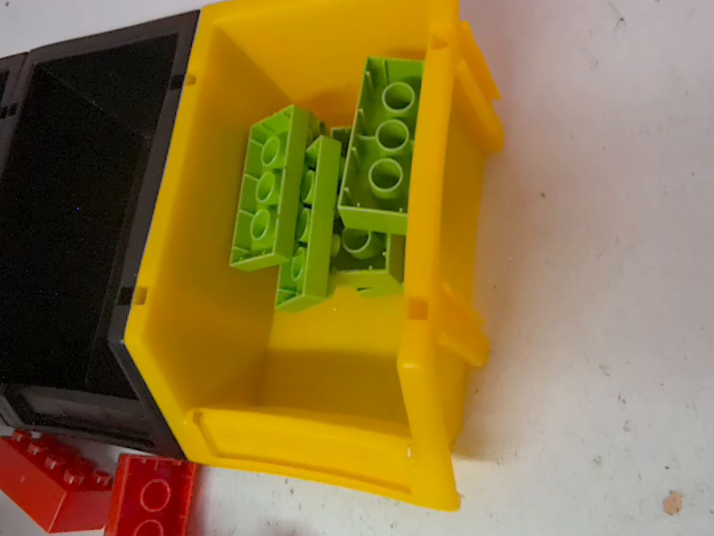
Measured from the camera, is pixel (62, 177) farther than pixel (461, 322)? Yes.
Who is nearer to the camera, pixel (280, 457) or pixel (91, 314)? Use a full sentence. Of pixel (280, 457) and pixel (91, 314), nearest the camera position is pixel (280, 457).
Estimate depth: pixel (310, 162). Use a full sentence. The range from the camera to pixel (310, 162) is 260 millimeters.
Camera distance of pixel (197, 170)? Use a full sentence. In camera coordinates, pixel (197, 170) has a depth of 254 millimeters.
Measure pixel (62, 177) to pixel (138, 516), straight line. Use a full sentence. distance from pixel (62, 177) to pixel (138, 516) is roughly 173 millimeters
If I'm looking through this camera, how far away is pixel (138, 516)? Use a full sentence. The photo places pixel (138, 516) at a depth of 283 millimeters.
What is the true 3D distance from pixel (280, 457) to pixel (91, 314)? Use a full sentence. The Euclidean distance from pixel (280, 457) to pixel (91, 314) measures 171 millimeters.
